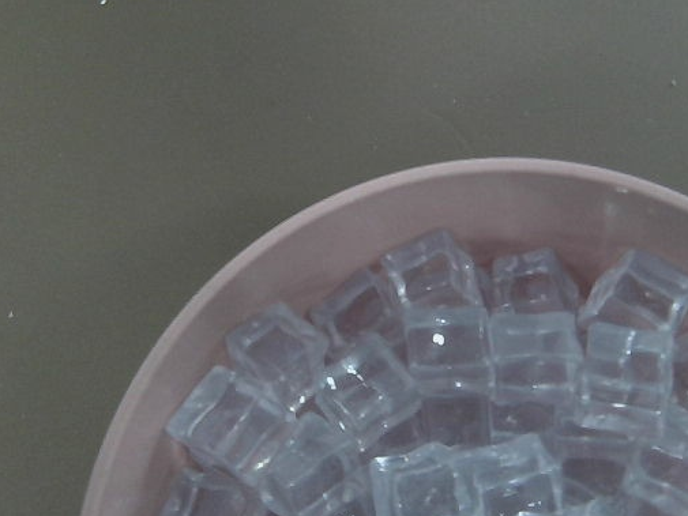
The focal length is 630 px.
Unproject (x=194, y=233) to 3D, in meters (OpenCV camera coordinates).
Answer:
(-0.060, -0.010, 0.256)

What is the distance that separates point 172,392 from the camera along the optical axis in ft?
0.54

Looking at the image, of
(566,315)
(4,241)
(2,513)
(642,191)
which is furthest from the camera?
(4,241)

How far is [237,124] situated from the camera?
265mm

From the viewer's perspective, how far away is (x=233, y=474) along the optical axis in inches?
6.83

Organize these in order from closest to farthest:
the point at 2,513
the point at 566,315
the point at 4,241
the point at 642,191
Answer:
the point at 642,191 < the point at 566,315 < the point at 2,513 < the point at 4,241

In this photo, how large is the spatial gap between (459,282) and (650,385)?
0.193 ft

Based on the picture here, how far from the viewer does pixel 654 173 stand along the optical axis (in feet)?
0.83

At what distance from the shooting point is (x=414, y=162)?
259mm

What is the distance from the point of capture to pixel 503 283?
0.19 meters

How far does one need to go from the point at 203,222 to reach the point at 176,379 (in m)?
0.10

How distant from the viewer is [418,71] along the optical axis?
267 millimetres

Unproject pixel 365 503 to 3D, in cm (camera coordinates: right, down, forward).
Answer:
(0.6, 6.9, 17.6)

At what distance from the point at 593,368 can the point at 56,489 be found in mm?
197

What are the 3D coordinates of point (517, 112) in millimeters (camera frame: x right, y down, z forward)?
(71, -60, 262)

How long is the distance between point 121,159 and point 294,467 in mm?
154

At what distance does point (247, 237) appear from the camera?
0.837 ft

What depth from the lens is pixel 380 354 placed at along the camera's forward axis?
18.1 cm

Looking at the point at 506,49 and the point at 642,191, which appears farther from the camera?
the point at 506,49

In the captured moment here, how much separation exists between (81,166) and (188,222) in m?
0.05

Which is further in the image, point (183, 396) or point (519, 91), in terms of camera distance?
point (519, 91)

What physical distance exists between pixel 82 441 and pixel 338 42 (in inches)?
7.47
